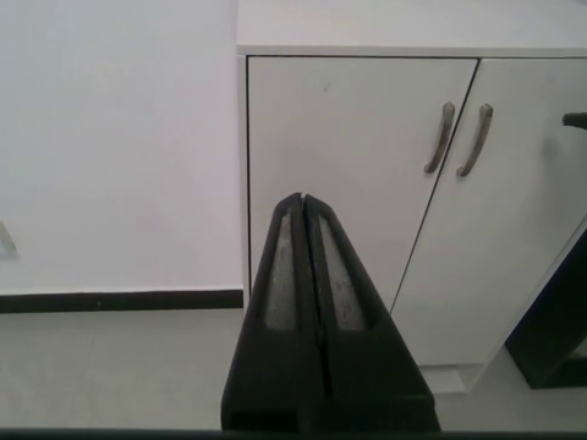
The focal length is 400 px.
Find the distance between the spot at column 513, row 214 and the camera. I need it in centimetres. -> 58.9 cm
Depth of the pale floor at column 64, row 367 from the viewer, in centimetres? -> 92.4 cm
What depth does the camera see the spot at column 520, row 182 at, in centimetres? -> 55.3 cm
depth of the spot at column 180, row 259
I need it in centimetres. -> 96.0 cm
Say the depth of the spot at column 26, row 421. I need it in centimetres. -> 77.6 cm
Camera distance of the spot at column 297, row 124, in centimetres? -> 45.7 cm
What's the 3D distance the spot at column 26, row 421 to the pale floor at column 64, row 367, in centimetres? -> 15.8 cm
